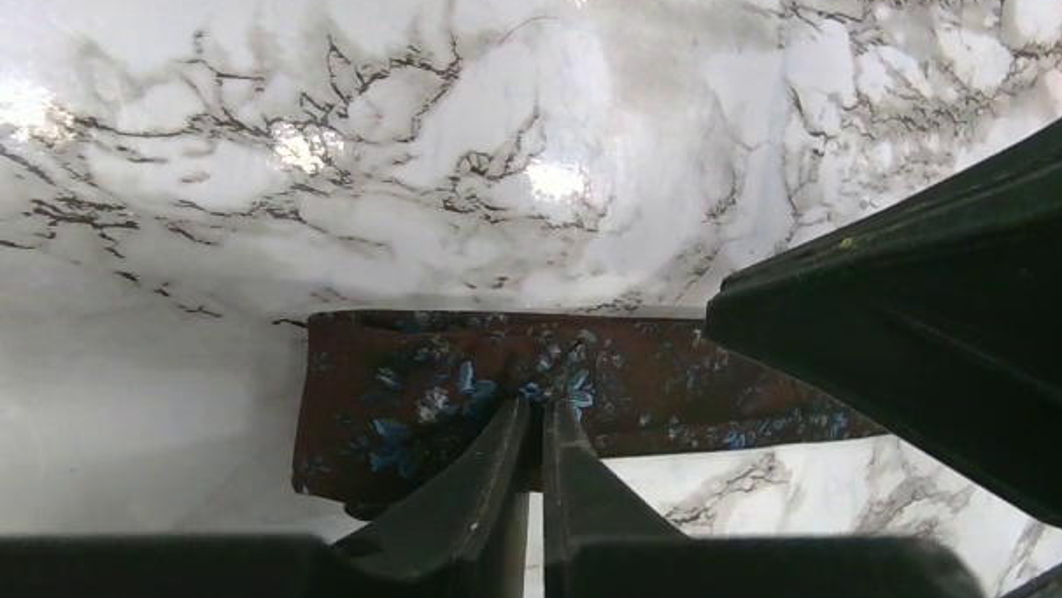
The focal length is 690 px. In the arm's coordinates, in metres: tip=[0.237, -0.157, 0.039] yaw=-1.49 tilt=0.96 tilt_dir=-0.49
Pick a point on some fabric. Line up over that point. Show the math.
Fabric: pixel (403, 386)
Going straight down, the gripper lands at: (471, 398)
Gap right in the picture ≈ -0.025 m
Gap up in the picture ≈ 0.008 m
Picture right, in the arm's axes = (cos(yaw), sin(yaw)) = (cos(-1.49), sin(-1.49)) = (0.081, -0.997)
Picture up, in the arm's axes = (-sin(yaw), cos(yaw)) = (0.997, 0.081)
Move = gap right × picture right + gap up × picture up = -0.025 × (0.081, -0.997) + 0.008 × (0.997, 0.081) = (0.006, 0.026) m
Target = tip + move = (0.237, -0.157) + (0.006, 0.026) = (0.243, -0.131) m
Length of the move = √(0.006² + 0.026²) = 0.027 m
Lined up to begin with (within 0.02 m)? 0.027 ≥ 0.02, so no
